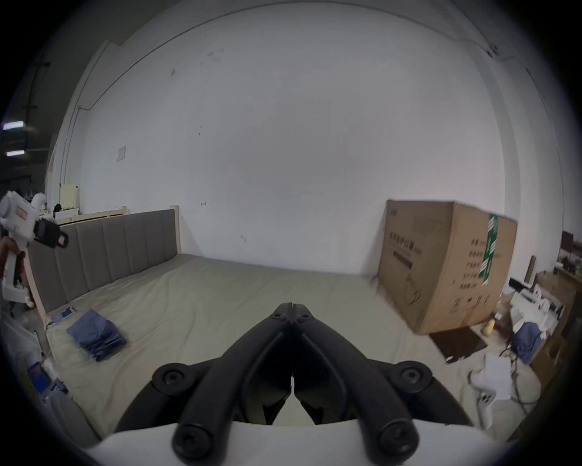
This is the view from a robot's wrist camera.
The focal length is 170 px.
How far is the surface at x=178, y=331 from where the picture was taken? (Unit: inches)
17.2 in.

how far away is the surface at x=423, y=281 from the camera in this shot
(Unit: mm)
517 mm.

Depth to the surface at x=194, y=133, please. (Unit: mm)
1057 mm.

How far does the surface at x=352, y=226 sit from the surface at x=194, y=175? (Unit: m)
1.170 m.

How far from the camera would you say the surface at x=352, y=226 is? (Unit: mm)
1035 mm.

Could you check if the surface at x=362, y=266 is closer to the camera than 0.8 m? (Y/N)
N.

